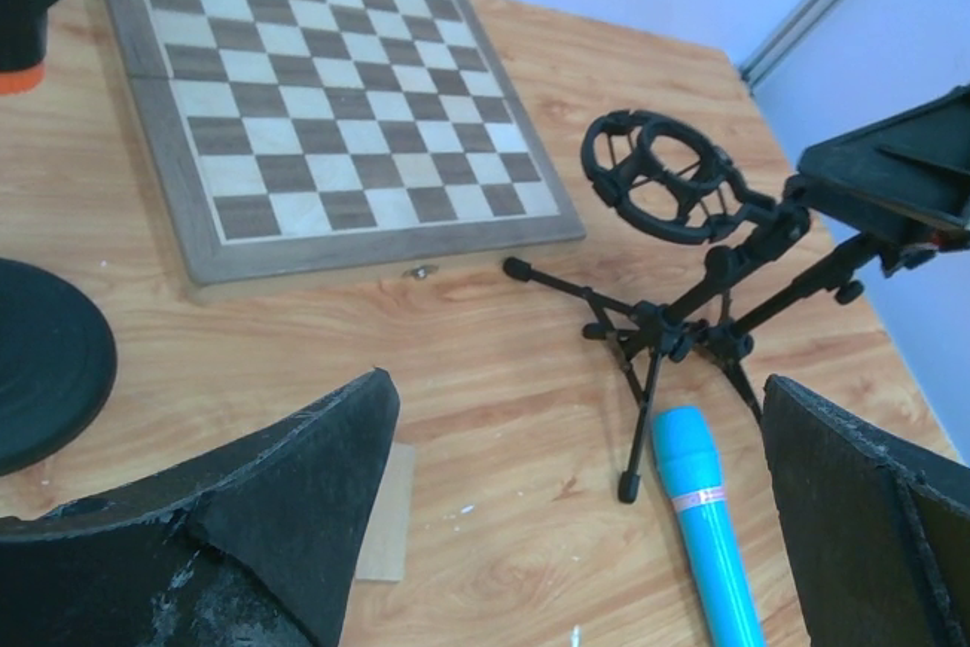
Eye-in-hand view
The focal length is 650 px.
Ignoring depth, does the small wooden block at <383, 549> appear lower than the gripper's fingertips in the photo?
yes
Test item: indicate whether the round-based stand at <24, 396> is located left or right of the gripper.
left
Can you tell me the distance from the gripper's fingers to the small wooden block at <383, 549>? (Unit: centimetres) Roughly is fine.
24 centimetres
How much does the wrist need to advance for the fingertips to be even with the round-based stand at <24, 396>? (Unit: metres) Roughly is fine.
0.07 metres
